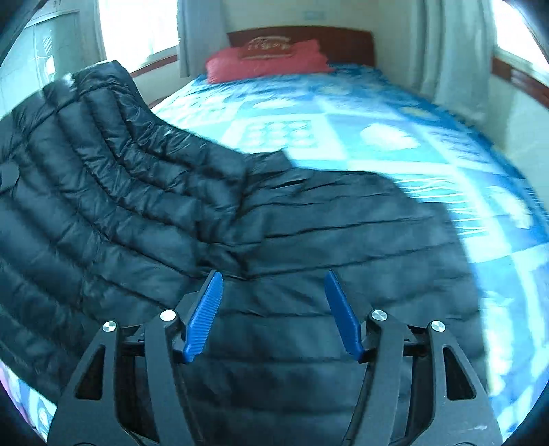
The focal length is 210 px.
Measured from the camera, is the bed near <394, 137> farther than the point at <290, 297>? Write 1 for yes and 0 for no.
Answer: 1
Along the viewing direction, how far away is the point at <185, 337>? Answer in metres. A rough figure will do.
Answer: 0.07 metres.
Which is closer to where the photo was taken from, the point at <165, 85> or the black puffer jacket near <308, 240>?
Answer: The black puffer jacket near <308, 240>.
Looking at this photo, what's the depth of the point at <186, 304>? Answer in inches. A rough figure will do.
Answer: 3 inches.
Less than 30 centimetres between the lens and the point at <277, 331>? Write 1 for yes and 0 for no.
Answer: 1
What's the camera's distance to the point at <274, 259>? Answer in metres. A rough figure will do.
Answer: 0.21 metres.
